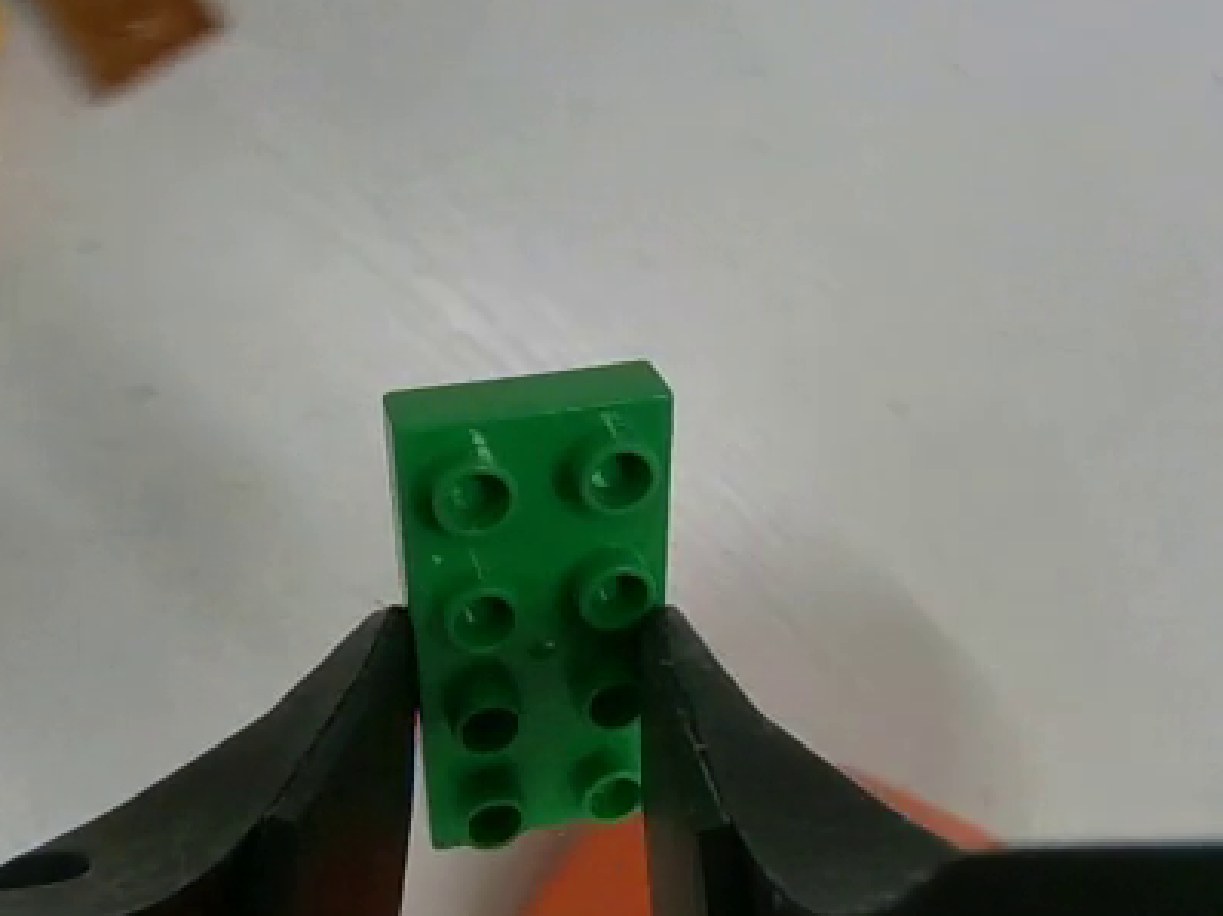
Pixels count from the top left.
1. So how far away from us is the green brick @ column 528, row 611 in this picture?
Approximately 0.142 metres.
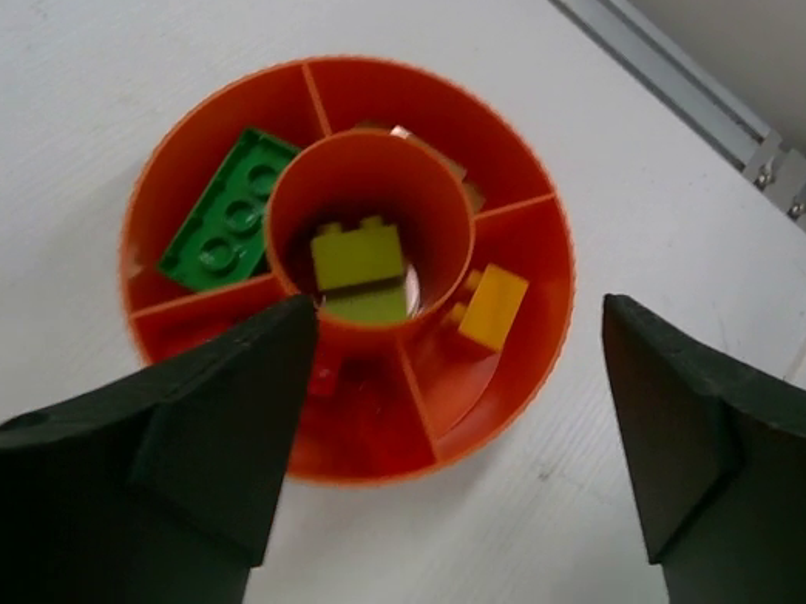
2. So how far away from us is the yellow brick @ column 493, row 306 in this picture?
Approximately 0.243 metres.
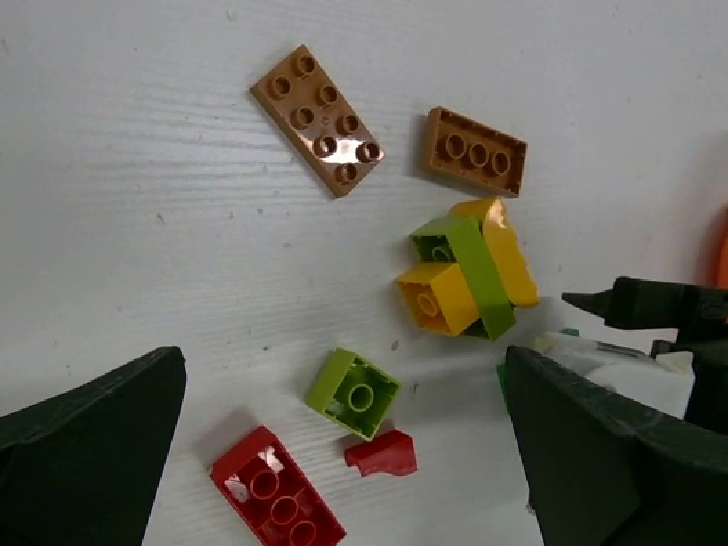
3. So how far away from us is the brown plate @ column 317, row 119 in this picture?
Approximately 0.246 metres.
